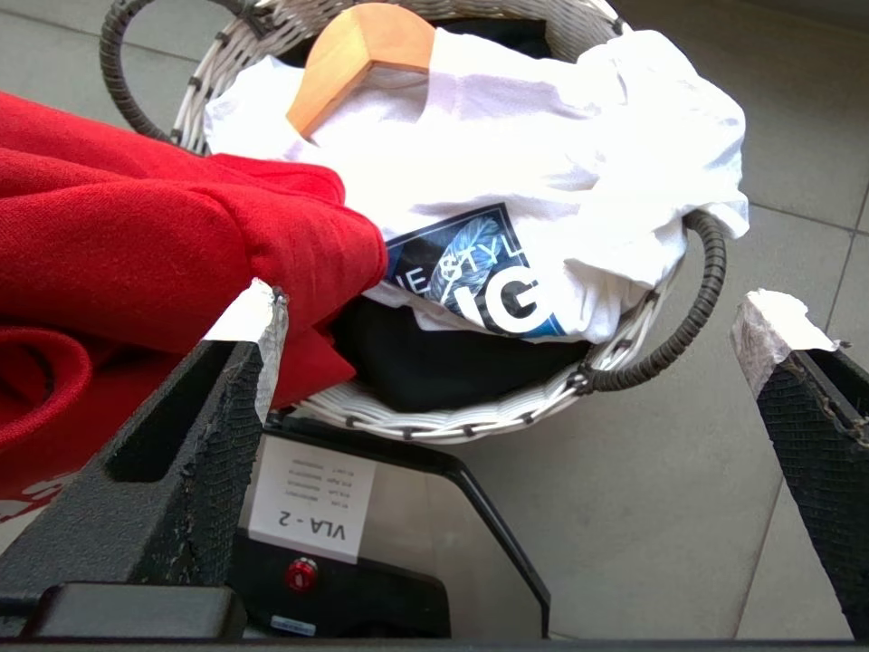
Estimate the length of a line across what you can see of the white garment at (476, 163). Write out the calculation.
Real span ≈ 20.5 cm
Edges: (474, 327), (478, 38)
Span in pixels = √((478 - 474)² + (327 - 38)²) = 289 px
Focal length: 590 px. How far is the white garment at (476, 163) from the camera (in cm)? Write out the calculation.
Depth = focal length · real span / span in pixels = 590 · 20.5 / 289 = 41.9 cm
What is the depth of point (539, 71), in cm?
40.4
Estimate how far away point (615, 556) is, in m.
0.768
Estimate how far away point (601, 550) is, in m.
0.768
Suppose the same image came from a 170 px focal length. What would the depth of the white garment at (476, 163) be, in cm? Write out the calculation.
Depth = focal length · real span / span in pixels = 170 · 20.5 / 289 = 12.1 cm
